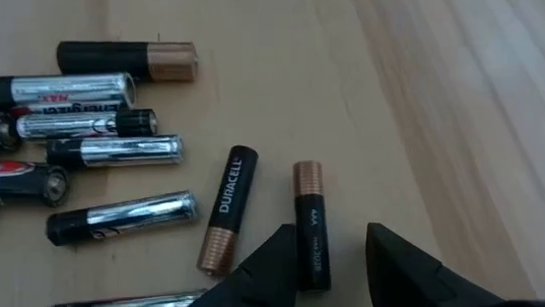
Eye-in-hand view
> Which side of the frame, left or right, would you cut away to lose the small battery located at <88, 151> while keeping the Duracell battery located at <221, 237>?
left
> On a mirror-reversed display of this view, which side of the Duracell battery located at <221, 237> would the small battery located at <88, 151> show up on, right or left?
right
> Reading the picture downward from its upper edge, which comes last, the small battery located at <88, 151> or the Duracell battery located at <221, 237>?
the Duracell battery
